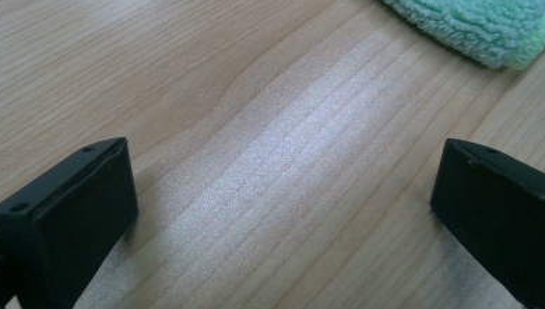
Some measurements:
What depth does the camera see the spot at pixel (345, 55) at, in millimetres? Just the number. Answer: 120
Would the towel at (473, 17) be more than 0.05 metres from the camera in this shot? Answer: yes
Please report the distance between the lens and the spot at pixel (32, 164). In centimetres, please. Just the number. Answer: 9.9
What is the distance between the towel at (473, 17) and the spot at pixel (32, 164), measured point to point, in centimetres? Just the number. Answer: 16.3
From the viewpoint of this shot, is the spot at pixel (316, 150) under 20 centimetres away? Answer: yes
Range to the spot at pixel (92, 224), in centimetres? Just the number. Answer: 6.6
